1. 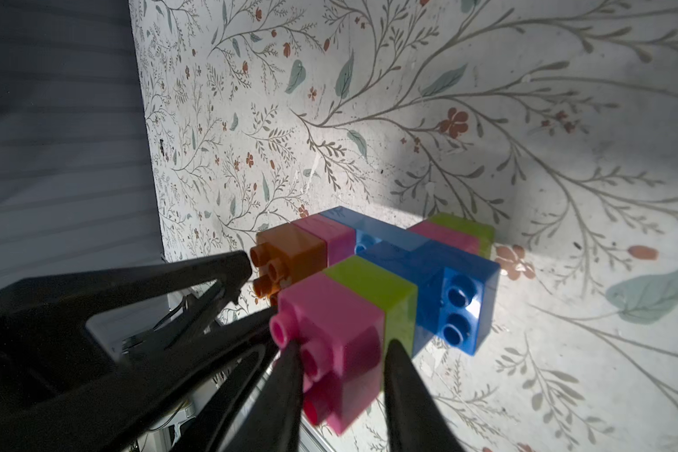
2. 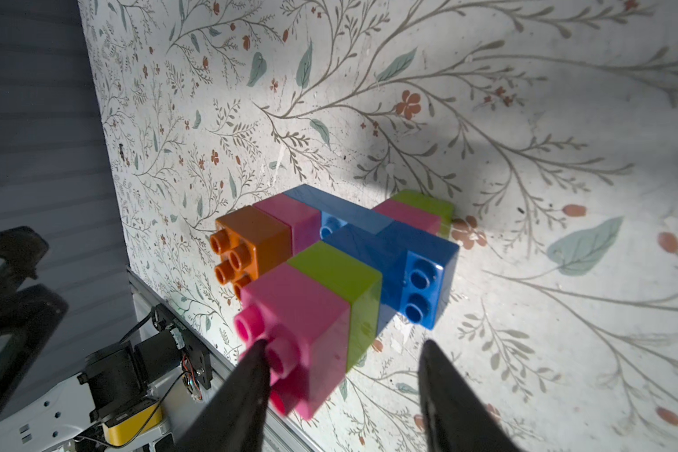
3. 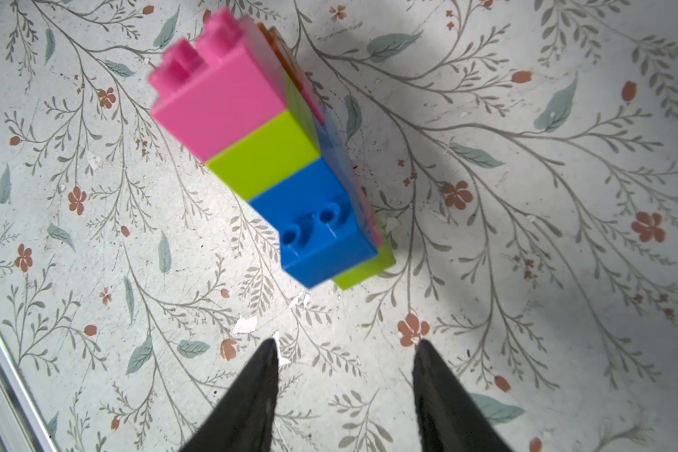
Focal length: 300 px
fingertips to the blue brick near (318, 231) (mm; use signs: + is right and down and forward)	-12, -28, 24
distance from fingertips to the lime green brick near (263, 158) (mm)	65
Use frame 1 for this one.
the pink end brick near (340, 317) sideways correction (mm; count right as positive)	-3
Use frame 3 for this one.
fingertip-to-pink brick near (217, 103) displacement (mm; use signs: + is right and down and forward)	-37, -71, 20
